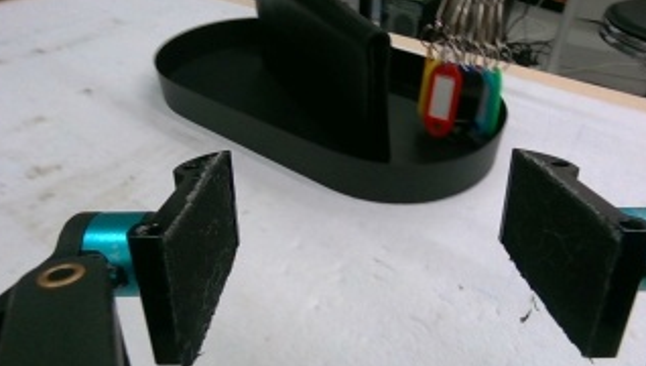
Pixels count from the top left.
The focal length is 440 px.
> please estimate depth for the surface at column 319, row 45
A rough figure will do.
0.29 m
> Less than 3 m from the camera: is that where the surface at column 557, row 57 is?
yes
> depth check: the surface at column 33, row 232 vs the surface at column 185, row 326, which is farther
the surface at column 33, row 232
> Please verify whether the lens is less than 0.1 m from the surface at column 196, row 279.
yes
